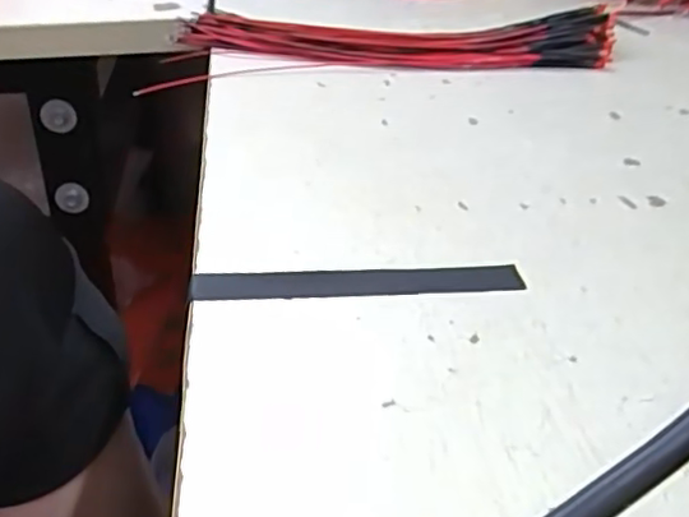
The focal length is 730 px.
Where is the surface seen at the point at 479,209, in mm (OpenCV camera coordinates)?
(54, -20, 315)

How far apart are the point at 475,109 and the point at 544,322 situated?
0.564 ft

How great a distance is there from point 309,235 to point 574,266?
0.097 meters

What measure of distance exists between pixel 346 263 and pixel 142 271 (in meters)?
0.732

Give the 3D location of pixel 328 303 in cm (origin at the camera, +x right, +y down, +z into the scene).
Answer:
(-0.6, 1.5, 25.4)

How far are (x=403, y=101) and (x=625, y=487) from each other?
29.2cm

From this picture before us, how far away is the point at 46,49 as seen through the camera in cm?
51.2

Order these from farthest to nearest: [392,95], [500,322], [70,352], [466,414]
[392,95] → [70,352] → [500,322] → [466,414]

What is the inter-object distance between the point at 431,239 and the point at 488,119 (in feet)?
0.392

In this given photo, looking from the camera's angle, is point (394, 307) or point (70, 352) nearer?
point (394, 307)

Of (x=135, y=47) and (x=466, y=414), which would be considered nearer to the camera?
(x=466, y=414)

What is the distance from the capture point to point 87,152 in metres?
0.644

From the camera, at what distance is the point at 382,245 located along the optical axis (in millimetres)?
287

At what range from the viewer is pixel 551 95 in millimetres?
416

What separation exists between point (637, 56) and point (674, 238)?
203 mm

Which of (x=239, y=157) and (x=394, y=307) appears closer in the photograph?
(x=394, y=307)

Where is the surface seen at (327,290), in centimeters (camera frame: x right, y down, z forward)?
(-0.7, 1.1, 25.9)

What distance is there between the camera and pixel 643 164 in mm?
351

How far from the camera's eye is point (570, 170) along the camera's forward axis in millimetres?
340

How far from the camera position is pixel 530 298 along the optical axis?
0.869 ft

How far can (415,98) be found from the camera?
1.337ft

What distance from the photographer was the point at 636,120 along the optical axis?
1.283ft

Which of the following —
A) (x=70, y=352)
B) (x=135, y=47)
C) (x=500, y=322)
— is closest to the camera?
(x=500, y=322)
